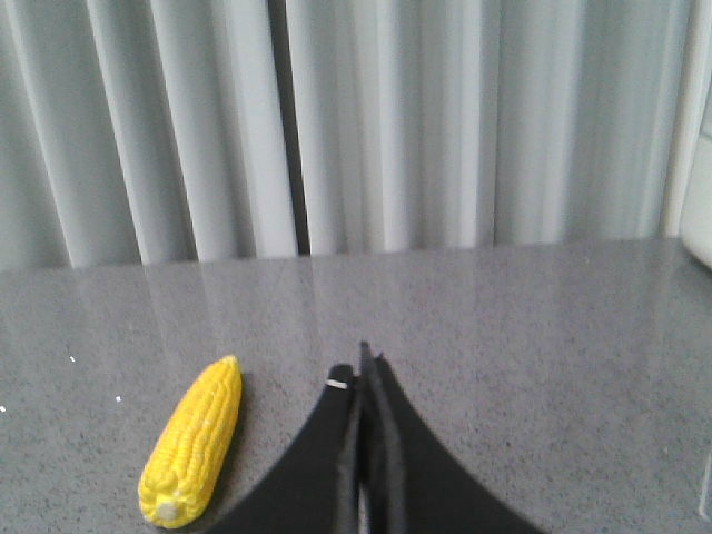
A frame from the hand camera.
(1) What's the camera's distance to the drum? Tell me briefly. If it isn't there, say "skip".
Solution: skip
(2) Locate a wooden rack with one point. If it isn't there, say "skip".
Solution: skip
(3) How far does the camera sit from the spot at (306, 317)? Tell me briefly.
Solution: 644 mm.
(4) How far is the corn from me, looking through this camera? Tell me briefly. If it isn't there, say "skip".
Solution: It's 386 mm away.
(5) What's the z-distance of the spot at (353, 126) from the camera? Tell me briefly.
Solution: It's about 777 mm away.
